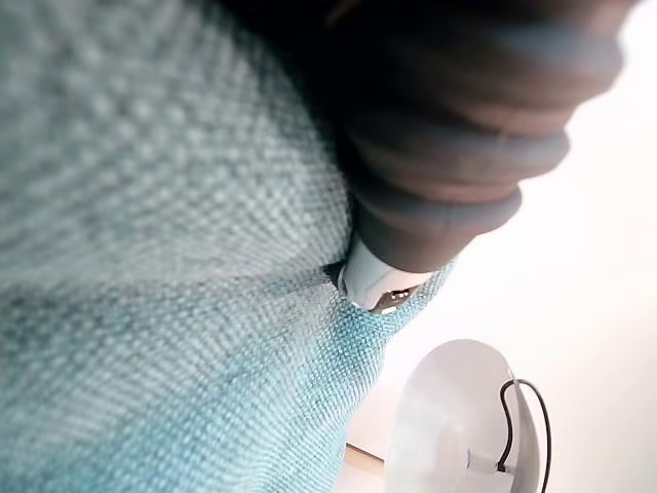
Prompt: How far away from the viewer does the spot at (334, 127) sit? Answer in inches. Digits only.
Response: 2.8

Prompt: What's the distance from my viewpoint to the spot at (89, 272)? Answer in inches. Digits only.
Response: 2.4

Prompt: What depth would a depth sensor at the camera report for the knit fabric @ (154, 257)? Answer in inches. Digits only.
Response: 2.6

